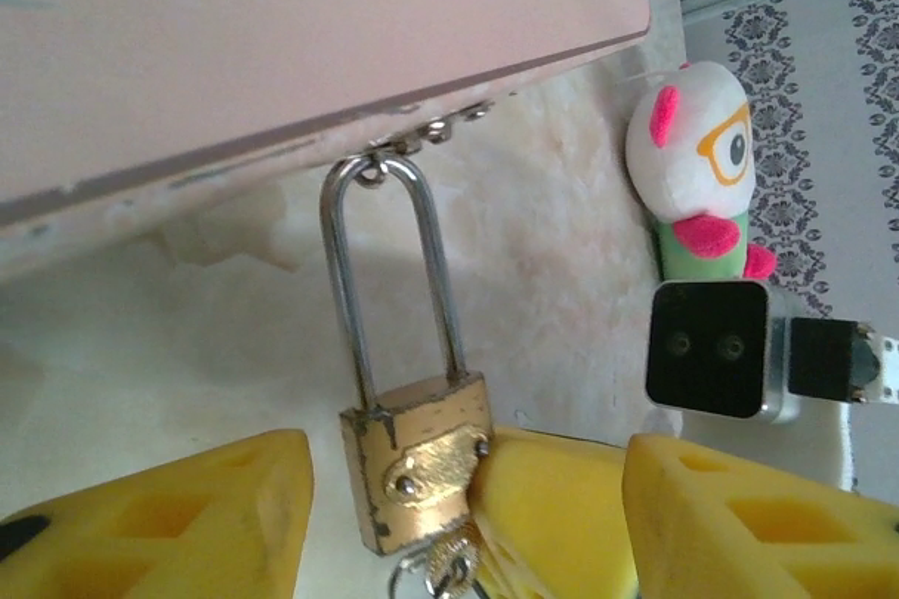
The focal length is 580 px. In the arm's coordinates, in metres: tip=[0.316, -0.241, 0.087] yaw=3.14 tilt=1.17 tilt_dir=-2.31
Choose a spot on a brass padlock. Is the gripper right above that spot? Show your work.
Brass padlock: at (416, 437)
Spot straight below the gripper: (388, 457)
Offset right in the picture ≈ 0.005 m
Offset up in the picture ≈ 0.003 m
Picture right, in the arm's axes = (cos(yaw), sin(yaw)) = (cos(3.14), sin(3.14)) = (-1.000, 0.002)
Picture up, in the arm's axes = (-sin(yaw), cos(yaw)) = (-0.002, -1.000)
Move = offset right * picture right + offset up * picture up = 0.005 * (-1.000, 0.002) + 0.003 * (-0.002, -1.000) = (-0.005, -0.003) m
Goal = tip + move = (0.316, -0.241) + (-0.005, -0.003) = (0.311, -0.244) m
Distance to move = sqrt((-0.005)^2 + (-0.003)^2) = 0.006 m
Lined up (within 0.02 m)? 0.006 < 0.02, so yes
